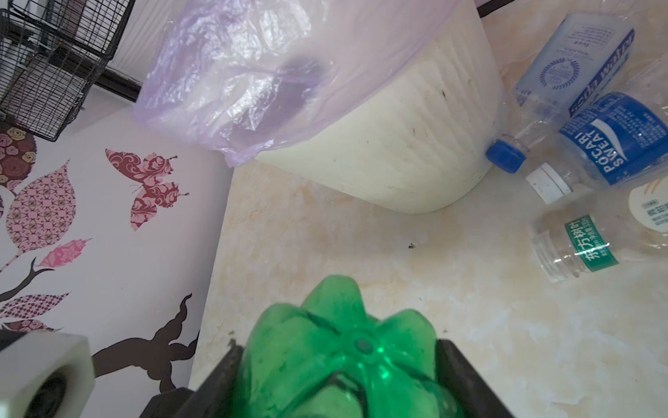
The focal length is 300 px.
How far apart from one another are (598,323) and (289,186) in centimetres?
48.8

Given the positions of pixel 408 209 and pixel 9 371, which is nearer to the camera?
pixel 9 371

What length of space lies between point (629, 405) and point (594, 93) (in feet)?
0.781

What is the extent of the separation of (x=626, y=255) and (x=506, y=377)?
0.143 meters

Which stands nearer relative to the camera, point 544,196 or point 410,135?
point 410,135

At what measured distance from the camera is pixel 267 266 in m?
0.582

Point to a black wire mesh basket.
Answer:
(58, 28)

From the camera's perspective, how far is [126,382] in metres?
0.656

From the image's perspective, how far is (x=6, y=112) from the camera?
53.1cm

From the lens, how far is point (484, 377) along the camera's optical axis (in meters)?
0.293

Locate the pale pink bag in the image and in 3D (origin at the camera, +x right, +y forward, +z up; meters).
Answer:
[297, 28], at (-0.015, 0.120, 0.071)

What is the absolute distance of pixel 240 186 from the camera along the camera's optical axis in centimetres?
74.4

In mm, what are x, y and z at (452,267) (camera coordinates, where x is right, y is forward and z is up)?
(135, 337, -60)

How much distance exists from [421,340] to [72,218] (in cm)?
75.8

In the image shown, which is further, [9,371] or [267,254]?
[267,254]

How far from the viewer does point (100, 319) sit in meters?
0.631

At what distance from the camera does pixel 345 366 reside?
73 millimetres

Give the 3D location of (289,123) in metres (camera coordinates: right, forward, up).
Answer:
(-0.024, 0.159, 0.044)

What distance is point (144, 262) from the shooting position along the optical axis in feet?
2.275
